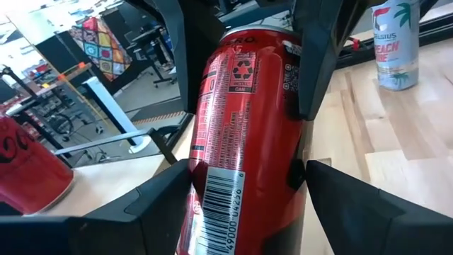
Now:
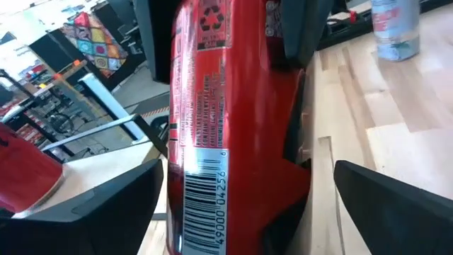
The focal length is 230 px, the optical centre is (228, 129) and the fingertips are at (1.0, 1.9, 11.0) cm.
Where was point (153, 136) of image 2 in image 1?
[164, 148]
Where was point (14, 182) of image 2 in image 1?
[29, 185]
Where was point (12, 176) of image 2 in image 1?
[28, 179]
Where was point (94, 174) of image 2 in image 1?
[104, 181]
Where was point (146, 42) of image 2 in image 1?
[181, 79]
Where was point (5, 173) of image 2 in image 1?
[22, 176]
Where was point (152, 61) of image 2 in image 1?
[185, 94]
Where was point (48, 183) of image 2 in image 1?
[60, 188]
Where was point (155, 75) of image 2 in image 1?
[187, 106]
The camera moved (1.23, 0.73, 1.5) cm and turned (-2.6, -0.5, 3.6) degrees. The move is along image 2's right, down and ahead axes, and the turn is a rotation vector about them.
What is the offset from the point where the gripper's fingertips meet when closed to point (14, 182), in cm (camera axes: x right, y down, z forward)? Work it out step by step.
In image 1: (29, 185)
Lens distortion: small
Without the rotation = (29, 185) rotated by (2.6, 0.5, -3.6) degrees = (38, 186)
Shift in x = 38 - 14 = 24 px
Pixels from centre = 38 - 228 = -190 px
Depth = (focal length · move right - pixels from centre · move ahead) / shift = (230 · 1.23 - (-190) · 1.5) / 24 = (282.9 - (-285)) / 24 = 567.9 / 24 = 23.7 cm
Right of the camera ≈ -22.3 cm
Down from the camera ≈ 5.5 cm
Offset = (right, down, depth) - fingertips = (-22.3, 5.5, 23.7) - (1.0, 1.9, 11.0) = (-23.3, 3.6, 12.7) cm
Is that point where the fingertips would close? no
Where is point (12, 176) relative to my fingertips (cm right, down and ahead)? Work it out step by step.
In image 1: (28, 179)
Lens distortion: small
Without the rotation = (28, 179) rotated by (2.6, 0.5, -3.6) degrees = (37, 180)
Shift in x = 37 - 12 = 25 px
Pixels from centre = 37 - 228 = -191 px
Depth = (focal length · move right - pixels from centre · move ahead) / shift = (230 · 1.23 - (-191) · 1.5) / 25 = (282.9 - (-286.5)) / 25 = 569.4 / 25 = 22.8 cm
Right of the camera ≈ -21.7 cm
Down from the camera ≈ 4.7 cm
Offset = (right, down, depth) - fingertips = (-21.7, 4.7, 22.8) - (1.0, 1.9, 11.0) = (-22.7, 2.8, 11.8) cm
Is that point where the fingertips would close? no
